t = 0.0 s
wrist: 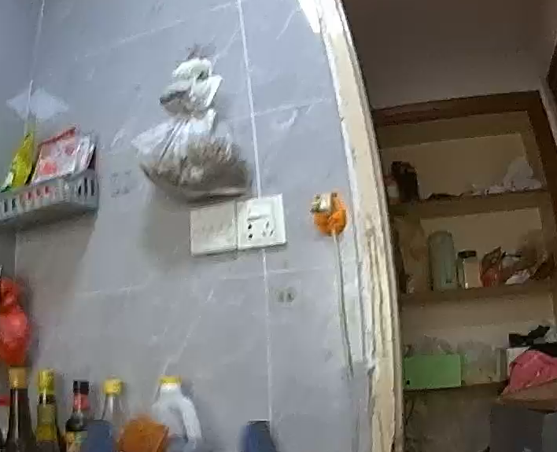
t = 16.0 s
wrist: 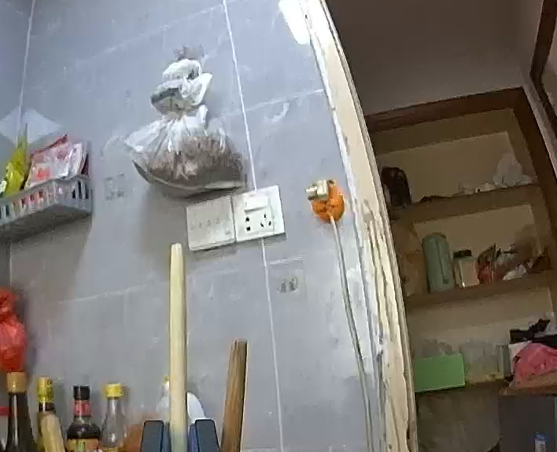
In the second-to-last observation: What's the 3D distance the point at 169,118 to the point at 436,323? Approximately 59.3 inches.
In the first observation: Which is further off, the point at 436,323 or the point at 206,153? The point at 436,323.
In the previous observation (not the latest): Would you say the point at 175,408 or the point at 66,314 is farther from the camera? The point at 66,314.
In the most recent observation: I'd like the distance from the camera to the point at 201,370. Approximately 30.5 inches.
